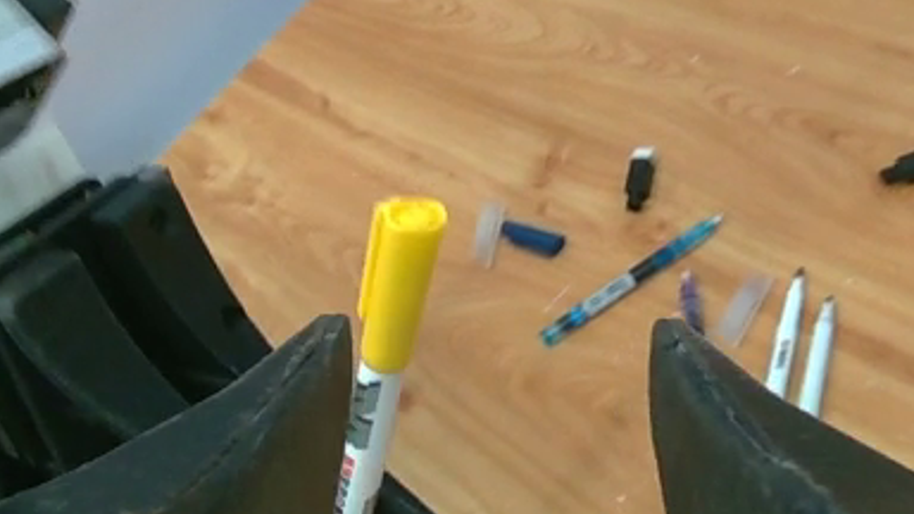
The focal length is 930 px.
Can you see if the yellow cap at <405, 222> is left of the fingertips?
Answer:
Yes
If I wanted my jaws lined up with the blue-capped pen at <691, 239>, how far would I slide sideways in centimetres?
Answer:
Right: 10.8 cm
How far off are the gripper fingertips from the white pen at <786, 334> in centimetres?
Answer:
Roughly 34.5 cm
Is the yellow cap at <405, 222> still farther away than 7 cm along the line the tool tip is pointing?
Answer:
No
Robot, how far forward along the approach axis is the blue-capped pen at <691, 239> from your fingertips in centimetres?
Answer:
Roughly 24.1 cm
